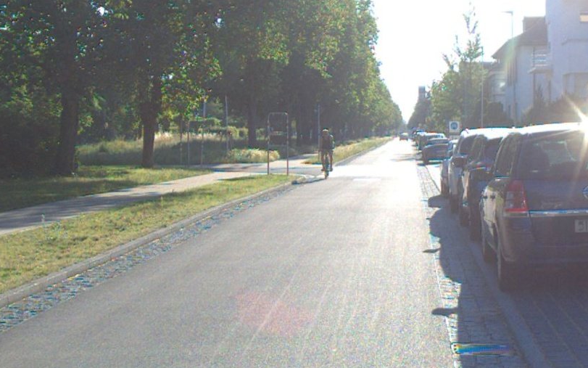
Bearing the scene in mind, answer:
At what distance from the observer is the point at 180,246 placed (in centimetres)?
1760

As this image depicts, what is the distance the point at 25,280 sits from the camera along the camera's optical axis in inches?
513

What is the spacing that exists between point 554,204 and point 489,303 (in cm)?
112

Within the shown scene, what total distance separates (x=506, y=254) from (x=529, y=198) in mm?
1615

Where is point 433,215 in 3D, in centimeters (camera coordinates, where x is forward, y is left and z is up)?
(2264, -270, -59)

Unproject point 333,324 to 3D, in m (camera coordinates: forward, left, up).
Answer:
(10.08, -0.34, -1.14)

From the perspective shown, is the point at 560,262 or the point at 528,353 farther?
the point at 560,262

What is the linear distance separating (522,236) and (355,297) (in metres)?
1.74

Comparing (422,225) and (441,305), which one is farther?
(422,225)

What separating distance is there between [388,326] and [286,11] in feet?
102

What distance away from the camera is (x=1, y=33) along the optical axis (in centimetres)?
3374

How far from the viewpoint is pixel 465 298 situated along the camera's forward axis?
11.7 metres

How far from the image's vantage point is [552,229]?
11316mm

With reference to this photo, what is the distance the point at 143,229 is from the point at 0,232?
8.35ft

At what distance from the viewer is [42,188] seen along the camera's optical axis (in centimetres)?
2898

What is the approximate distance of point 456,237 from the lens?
18.3m

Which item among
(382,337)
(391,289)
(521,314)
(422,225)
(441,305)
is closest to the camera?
(382,337)

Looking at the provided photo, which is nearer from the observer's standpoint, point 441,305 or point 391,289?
point 441,305

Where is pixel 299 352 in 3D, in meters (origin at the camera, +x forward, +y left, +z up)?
(8.76, -0.04, -1.19)

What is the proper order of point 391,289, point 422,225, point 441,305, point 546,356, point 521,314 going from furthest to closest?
point 422,225
point 391,289
point 441,305
point 521,314
point 546,356

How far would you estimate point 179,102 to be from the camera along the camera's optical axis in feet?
148

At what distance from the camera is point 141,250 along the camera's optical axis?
17.2 meters

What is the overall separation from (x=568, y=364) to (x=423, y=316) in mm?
2460
